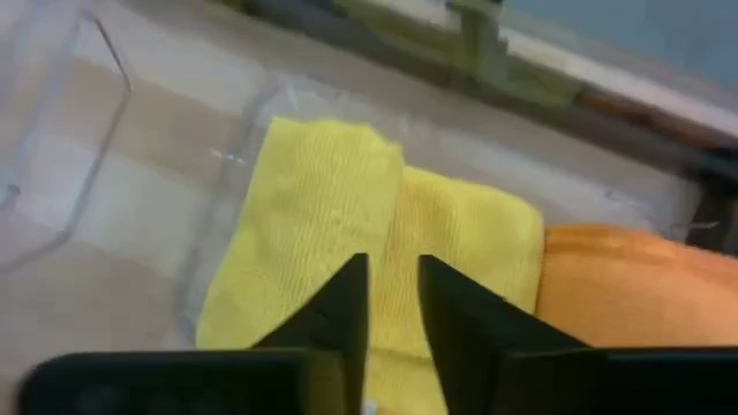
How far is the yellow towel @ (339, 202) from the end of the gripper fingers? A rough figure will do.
0.05 m
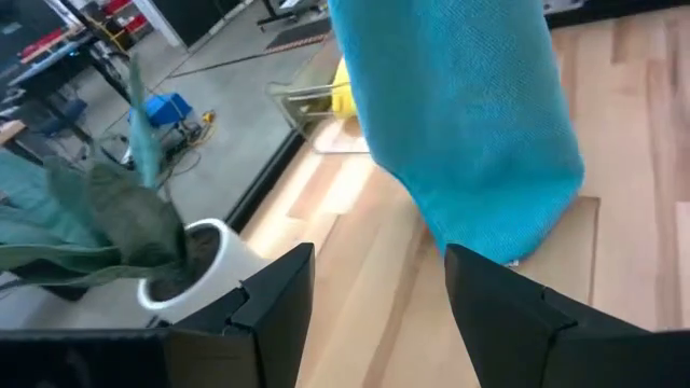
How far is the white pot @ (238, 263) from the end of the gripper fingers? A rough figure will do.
0.24 m
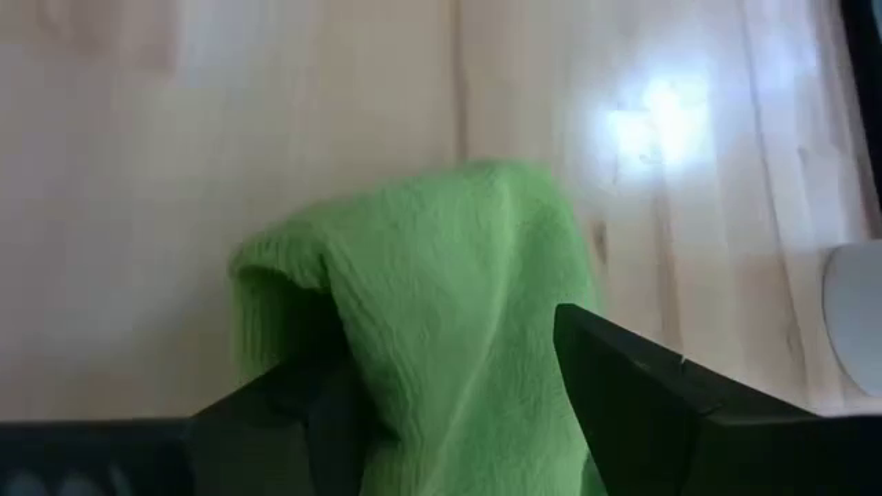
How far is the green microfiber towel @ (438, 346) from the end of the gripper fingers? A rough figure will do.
0.01 m
